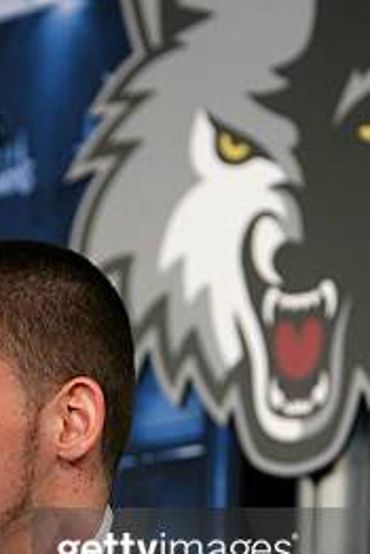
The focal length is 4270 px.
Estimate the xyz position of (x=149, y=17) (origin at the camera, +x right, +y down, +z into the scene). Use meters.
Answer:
(-0.08, -0.55, 9.04)

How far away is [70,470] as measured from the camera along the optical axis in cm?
423

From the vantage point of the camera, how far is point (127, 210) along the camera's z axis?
895 cm

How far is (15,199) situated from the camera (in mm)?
9287

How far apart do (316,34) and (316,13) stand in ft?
0.15

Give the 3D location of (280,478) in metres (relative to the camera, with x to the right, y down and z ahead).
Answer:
(0.19, 0.41, 8.57)

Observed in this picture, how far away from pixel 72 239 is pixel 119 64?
0.44 metres

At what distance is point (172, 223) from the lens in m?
8.87

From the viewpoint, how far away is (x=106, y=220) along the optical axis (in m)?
8.98

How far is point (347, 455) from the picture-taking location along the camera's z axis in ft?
27.6

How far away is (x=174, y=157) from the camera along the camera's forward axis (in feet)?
29.2

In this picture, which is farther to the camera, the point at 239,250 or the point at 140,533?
the point at 239,250

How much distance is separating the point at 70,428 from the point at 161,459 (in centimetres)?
447

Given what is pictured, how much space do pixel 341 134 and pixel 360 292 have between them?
0.35 meters

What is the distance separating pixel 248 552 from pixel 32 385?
41cm

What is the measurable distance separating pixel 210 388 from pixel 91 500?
14.2 feet

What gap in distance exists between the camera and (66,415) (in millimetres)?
4262

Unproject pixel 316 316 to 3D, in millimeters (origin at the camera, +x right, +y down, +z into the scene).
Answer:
(260, 78, 8491)

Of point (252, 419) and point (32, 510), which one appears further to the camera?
point (252, 419)

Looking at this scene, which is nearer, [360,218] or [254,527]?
[254,527]

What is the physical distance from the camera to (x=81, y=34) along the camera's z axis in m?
9.33
